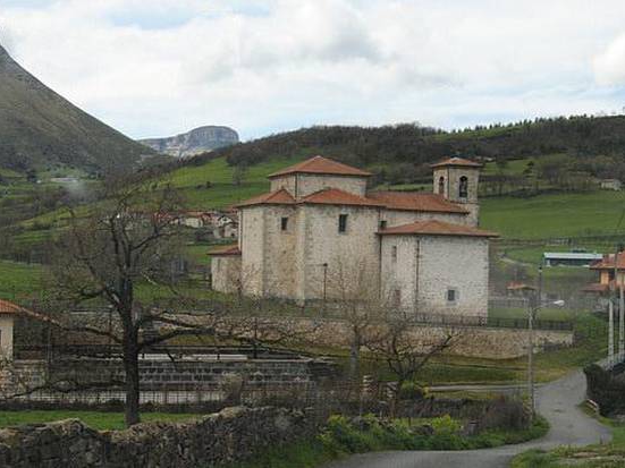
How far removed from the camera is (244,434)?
14697mm

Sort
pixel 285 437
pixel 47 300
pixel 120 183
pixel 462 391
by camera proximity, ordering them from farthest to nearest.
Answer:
pixel 120 183 → pixel 462 391 → pixel 47 300 → pixel 285 437

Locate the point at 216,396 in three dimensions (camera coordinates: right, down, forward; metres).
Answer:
(-3.25, 5.47, 36.13)

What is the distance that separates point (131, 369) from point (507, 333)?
3503cm

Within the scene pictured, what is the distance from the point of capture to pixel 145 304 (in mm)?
49163

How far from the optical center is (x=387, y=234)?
200 feet

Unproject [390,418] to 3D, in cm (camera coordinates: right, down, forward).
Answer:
(206, 487, 2828)

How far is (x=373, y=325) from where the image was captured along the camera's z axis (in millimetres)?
50554

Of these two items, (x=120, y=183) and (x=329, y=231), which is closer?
(x=329, y=231)

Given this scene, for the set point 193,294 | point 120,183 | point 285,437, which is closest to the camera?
point 285,437

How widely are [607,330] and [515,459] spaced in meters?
40.7

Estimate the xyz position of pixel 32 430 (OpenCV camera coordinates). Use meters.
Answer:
(-2.50, 1.75, 9.55)

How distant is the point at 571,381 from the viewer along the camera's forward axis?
48087 mm

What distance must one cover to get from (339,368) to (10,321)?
13.7 metres

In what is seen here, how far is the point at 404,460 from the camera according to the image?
18.0 m

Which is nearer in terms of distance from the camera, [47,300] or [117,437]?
[117,437]

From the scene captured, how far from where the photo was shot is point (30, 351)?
42917mm

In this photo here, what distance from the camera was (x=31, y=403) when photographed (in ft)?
110

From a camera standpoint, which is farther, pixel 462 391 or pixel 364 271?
pixel 364 271

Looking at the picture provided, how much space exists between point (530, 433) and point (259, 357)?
18.1m

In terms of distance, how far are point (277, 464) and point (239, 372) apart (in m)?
26.5

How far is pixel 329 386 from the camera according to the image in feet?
121

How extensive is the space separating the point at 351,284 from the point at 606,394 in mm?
22966
